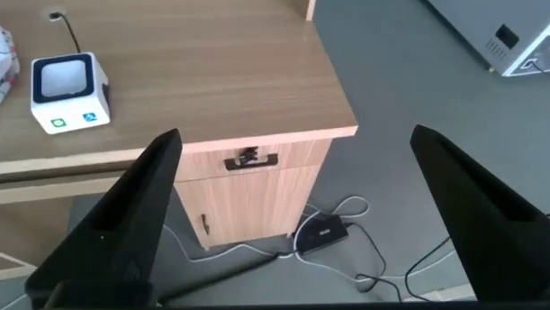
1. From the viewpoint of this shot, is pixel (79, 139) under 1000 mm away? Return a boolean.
true
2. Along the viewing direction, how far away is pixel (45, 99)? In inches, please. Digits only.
17.0
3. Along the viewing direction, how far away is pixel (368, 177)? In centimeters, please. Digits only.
136.8
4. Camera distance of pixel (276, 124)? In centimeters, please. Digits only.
52.7
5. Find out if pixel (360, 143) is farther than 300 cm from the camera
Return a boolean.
false
